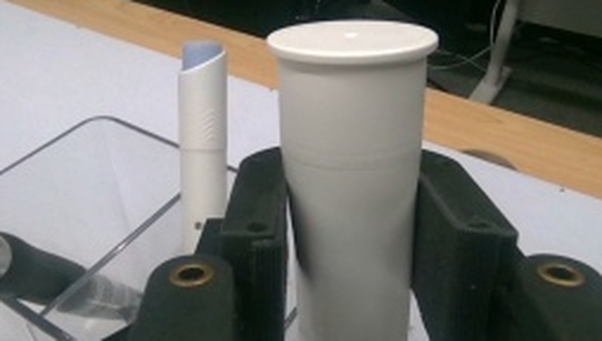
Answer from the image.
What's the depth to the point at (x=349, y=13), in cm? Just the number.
212.1
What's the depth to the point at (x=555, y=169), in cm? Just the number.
34.1
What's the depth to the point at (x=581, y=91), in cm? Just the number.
176.8
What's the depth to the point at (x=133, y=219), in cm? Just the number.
17.2
